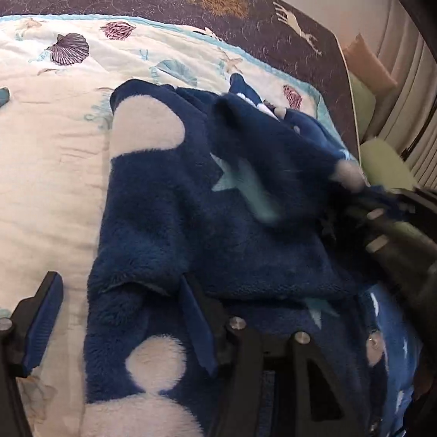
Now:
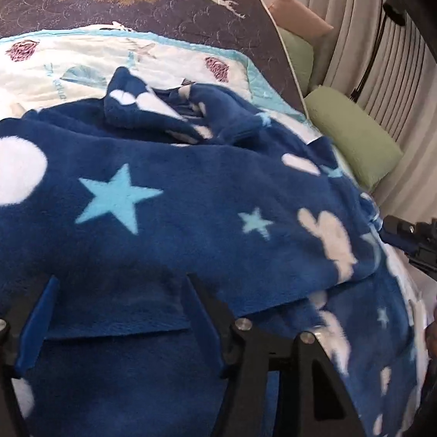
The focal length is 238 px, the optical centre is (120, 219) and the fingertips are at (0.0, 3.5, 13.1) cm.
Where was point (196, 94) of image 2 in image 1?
[291, 117]
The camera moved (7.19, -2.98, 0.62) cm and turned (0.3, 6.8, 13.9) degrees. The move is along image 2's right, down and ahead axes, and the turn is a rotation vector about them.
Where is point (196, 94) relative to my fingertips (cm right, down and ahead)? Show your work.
Match in image 1: (291, 117)
Lens distortion: too large to triangulate
Estimated depth ≈ 26.9 cm
Right of the camera ≈ 10.0 cm
Down from the camera ≈ -16.3 cm
From the fingertips = (right, down, depth) - fingertips = (10.0, -16.3, 26.9) - (0.0, 3.5, 13.1) = (10.0, -19.8, 13.8) cm
Between the fingers? no
